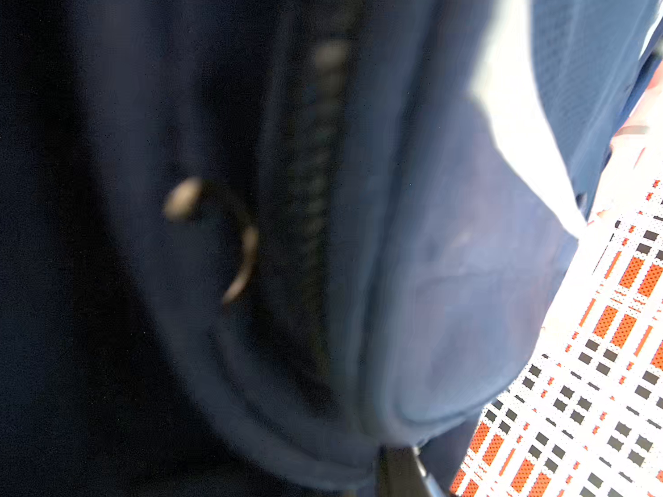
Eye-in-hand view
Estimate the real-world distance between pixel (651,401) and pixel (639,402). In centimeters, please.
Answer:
Around 2.0 cm, point to point.
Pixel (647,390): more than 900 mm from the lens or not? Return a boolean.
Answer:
False
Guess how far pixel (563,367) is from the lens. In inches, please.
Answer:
Close to 24.6 in.
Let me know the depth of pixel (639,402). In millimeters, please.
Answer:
Around 538 mm.
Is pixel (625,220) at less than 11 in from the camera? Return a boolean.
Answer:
False
